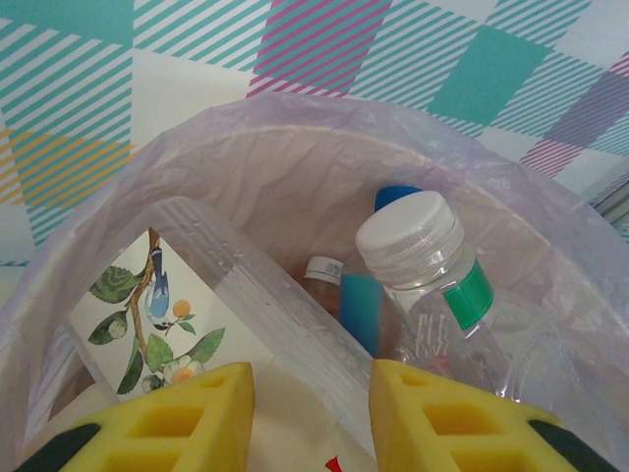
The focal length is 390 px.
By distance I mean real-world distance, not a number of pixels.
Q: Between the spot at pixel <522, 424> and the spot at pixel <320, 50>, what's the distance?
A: 0.301 metres
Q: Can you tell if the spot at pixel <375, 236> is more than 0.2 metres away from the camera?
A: No
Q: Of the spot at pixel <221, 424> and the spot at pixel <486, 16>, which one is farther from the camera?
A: The spot at pixel <486, 16>
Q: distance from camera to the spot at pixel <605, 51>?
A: 0.368 metres
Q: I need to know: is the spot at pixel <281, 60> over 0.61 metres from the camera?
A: No
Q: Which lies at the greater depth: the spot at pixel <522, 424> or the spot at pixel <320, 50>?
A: The spot at pixel <320, 50>
